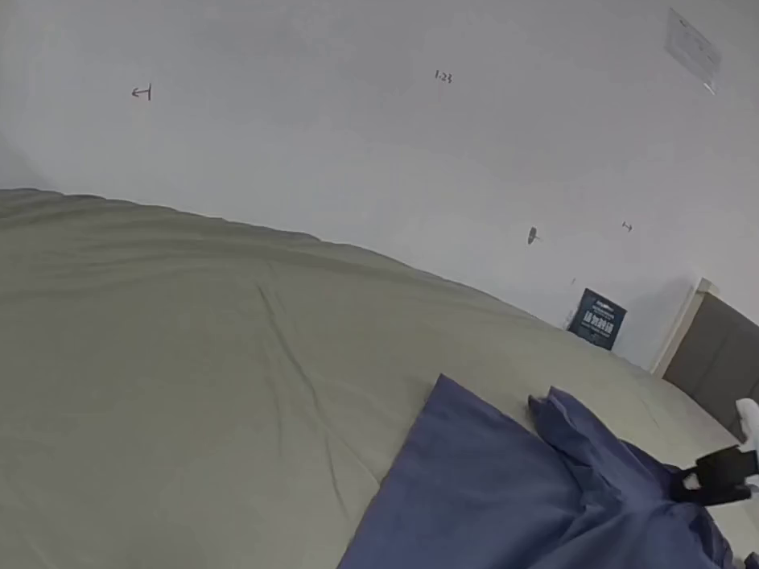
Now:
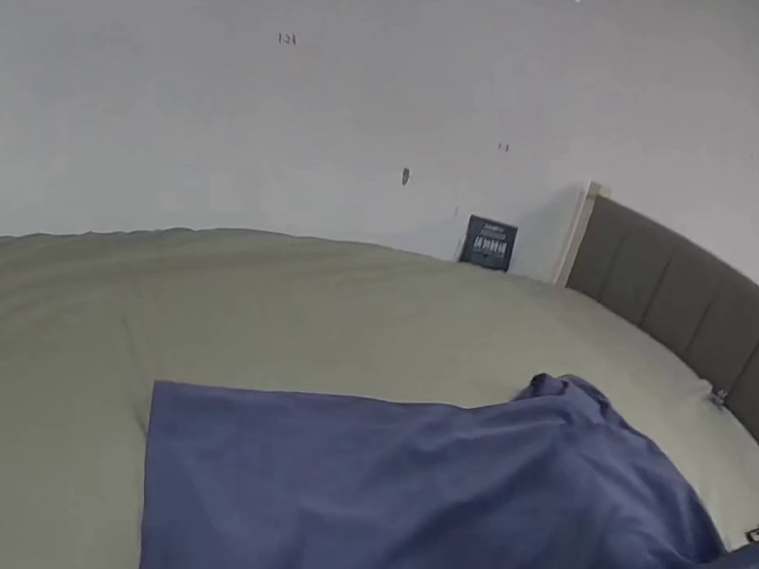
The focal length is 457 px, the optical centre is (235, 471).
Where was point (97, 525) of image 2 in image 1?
[221, 456]
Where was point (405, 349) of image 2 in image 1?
[522, 386]
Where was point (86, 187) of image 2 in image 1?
[223, 176]
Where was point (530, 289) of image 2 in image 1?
[630, 371]
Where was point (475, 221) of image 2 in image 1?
[588, 295]
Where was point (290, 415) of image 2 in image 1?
[421, 409]
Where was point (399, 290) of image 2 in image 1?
[514, 337]
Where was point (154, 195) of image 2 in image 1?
[287, 198]
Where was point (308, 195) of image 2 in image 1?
[434, 233]
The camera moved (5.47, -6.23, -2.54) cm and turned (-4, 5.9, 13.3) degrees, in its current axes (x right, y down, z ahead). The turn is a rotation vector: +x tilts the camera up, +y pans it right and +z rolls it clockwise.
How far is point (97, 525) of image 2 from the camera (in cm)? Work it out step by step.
Match in image 1: (221, 456)
Lens distortion: small
Corrected for the turn = (221, 456) rotated by (4, -5.9, -13.3) degrees = (167, 433)
Parallax in y = 433 - 525 = -92 px
Pixels from centre = 433 - 471 = -38 px
Depth = (focal length * move down - pixels from centre * move ahead) / parallax = (457 * (-6.23) - (-38) * (-2.54)) / (-92) = (-2847.11 - 96.52) / (-92) = -2943.63 / (-92) = 32.0 cm
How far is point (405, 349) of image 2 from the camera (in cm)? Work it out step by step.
Match in image 1: (522, 386)
Lens distortion: too large to triangulate
Depth by eye ~ 55.1 cm
